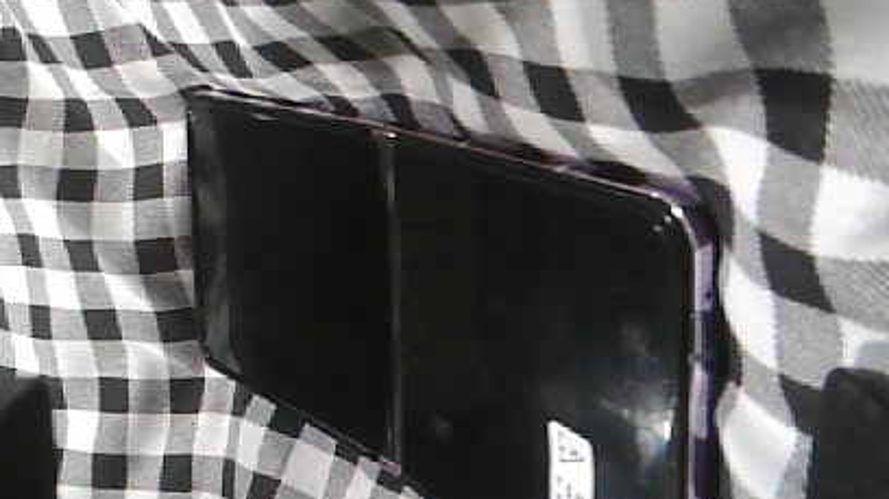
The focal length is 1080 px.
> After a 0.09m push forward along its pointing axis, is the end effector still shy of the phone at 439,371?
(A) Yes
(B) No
B
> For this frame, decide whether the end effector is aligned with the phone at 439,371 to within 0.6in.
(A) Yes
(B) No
B
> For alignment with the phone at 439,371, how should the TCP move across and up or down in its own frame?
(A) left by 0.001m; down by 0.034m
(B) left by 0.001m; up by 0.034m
A
